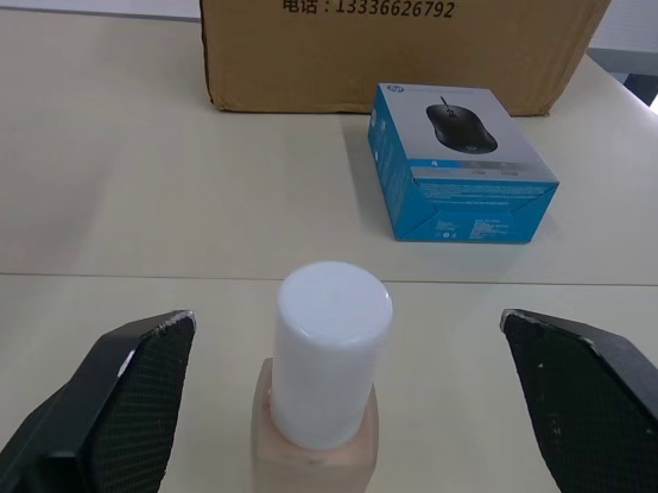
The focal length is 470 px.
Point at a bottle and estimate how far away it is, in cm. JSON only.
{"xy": [315, 403], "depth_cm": 10.8}
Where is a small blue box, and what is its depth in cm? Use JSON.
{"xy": [463, 177], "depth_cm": 25.1}
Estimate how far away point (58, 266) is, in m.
0.24
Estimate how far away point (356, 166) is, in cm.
33.3
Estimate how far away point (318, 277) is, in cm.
10.5
